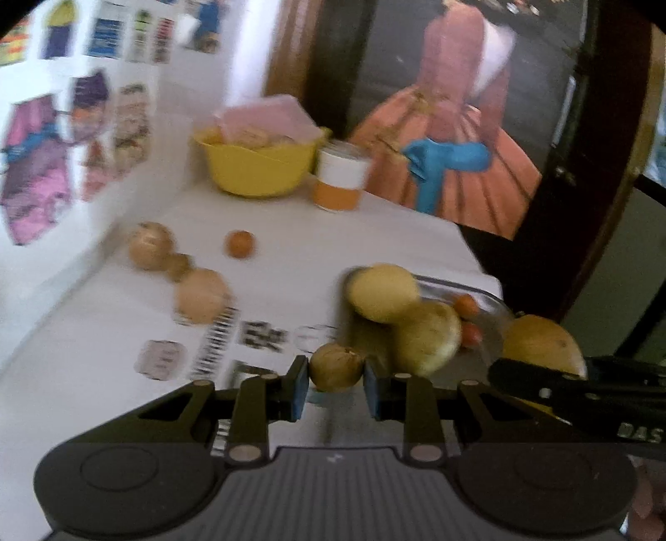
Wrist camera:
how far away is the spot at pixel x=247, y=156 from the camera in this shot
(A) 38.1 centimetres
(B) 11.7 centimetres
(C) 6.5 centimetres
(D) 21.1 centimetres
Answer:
A
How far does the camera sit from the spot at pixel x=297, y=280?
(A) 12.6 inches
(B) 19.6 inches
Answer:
A
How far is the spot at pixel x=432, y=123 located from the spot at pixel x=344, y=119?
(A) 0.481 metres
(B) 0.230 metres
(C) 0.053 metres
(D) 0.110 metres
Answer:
B
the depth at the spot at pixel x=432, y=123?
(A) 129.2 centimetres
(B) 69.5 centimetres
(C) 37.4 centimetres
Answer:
B
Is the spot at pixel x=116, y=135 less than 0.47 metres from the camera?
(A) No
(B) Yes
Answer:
B
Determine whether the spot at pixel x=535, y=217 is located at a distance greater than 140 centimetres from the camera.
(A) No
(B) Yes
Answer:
A
